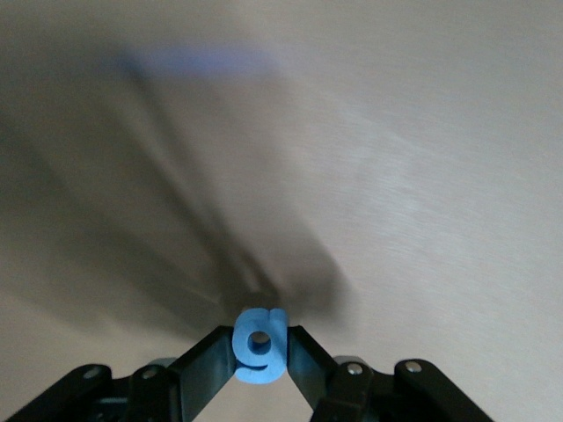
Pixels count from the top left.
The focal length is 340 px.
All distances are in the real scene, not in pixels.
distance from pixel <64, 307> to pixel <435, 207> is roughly 17.0 centimetres
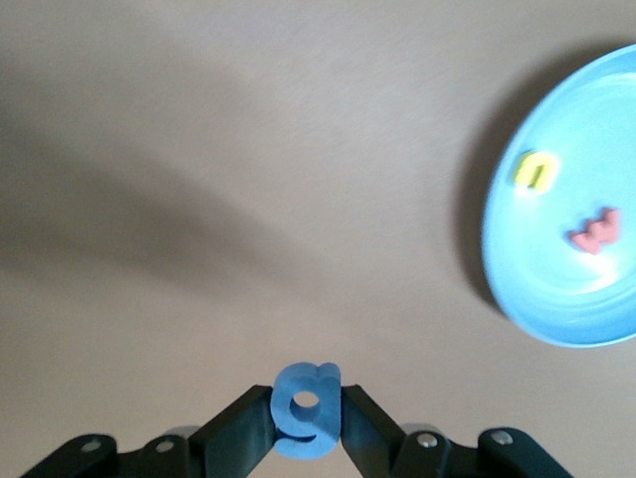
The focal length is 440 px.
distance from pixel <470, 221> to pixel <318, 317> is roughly 11.5 centimetres
